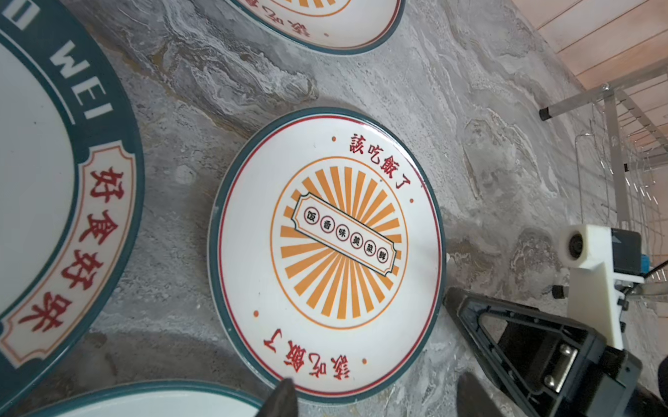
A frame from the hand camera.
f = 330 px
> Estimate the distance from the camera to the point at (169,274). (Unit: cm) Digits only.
18.7
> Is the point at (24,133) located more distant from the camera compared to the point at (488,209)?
no
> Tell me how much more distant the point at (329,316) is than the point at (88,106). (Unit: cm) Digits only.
5.5
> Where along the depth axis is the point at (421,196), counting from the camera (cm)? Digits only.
27.0
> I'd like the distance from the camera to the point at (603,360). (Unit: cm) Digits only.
19.2
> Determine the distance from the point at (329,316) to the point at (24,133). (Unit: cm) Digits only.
17.2
